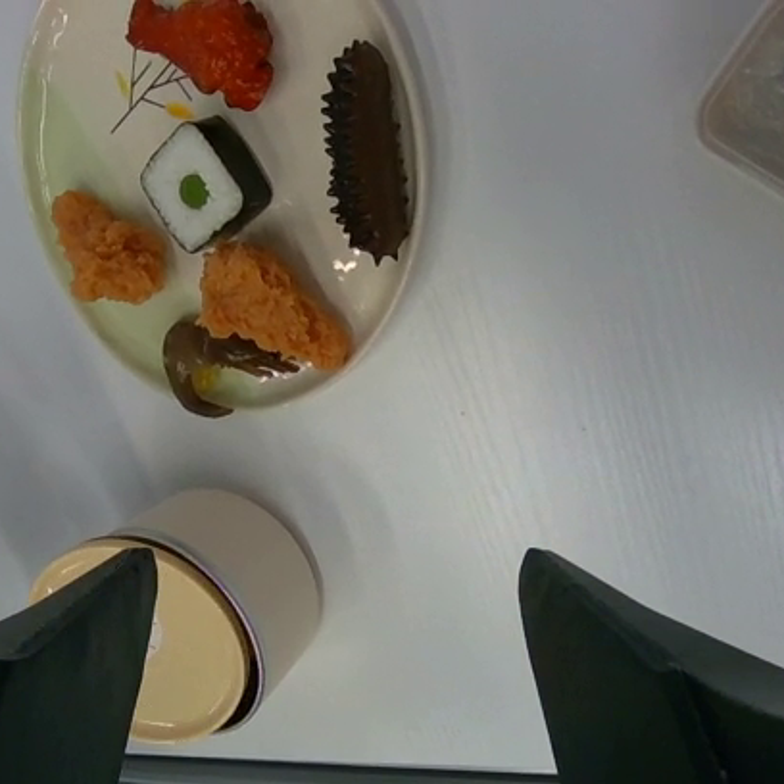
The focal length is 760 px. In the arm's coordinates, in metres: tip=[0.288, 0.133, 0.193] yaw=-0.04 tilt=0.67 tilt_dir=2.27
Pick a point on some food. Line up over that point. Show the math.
Food: pixel (206, 183)
Where the gripper would land: (556, 363)
Gap right in the picture ≈ -0.138 m
Gap up in the picture ≈ 0.067 m
Picture right, in the arm's axes = (cos(yaw), sin(yaw)) = (cos(-0.04), sin(-0.04)) = (0.999, -0.040)
Picture up, in the arm's axes = (-sin(yaw), cos(yaw)) = (0.040, 0.999)
Move = gap right * picture right + gap up * picture up = -0.138 * (0.999, -0.040) + 0.067 * (0.040, 0.999) = (-0.135, 0.072) m
Target = tip + move = (0.288, 0.133) + (-0.135, 0.072) = (0.153, 0.205) m
Length of the move = sqrt((-0.135)^2 + 0.072^2) = 0.153 m
Lined up already (within 0.02 m)? 0.153 >= 0.02, so no
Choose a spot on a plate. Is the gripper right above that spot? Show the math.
Plate: pixel (77, 77)
Where the gripper would land: (556, 363)
Gap right in the picture ≈ -0.222 m
Gap up in the picture ≈ 0.111 m
Picture right, in the arm's axes = (cos(yaw), sin(yaw)) = (cos(-0.04), sin(-0.04)) = (0.999, -0.040)
Picture up, in the arm's axes = (-sin(yaw), cos(yaw)) = (0.040, 0.999)
Move = gap right * picture right + gap up * picture up = -0.222 * (0.999, -0.040) + 0.111 * (0.040, 0.999) = (-0.217, 0.120) m
Target = tip + move = (0.288, 0.133) + (-0.217, 0.120) = (0.071, 0.253) m
Length of the move = sqrt((-0.217)^2 + 0.120^2) = 0.248 m
Lined up (within 0.02 m)? 0.248 >= 0.02, so no
